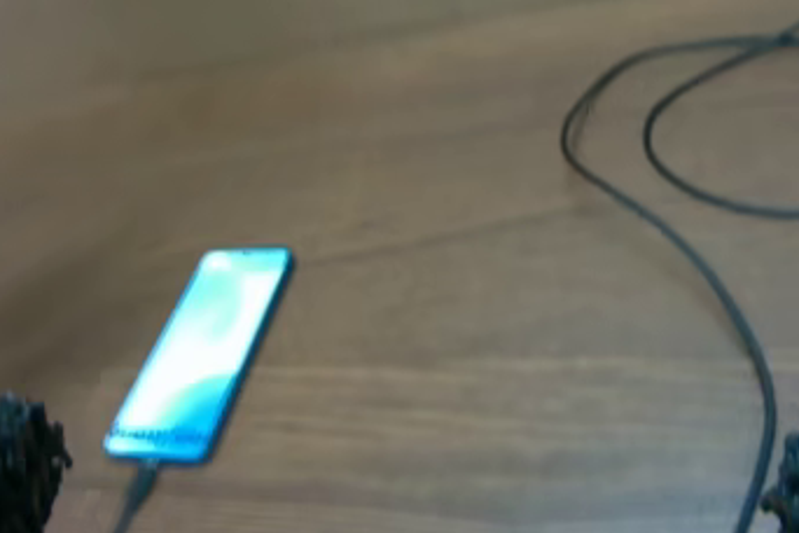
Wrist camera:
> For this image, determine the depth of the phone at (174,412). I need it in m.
roughly 0.455 m
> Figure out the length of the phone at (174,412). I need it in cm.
roughly 15.6 cm
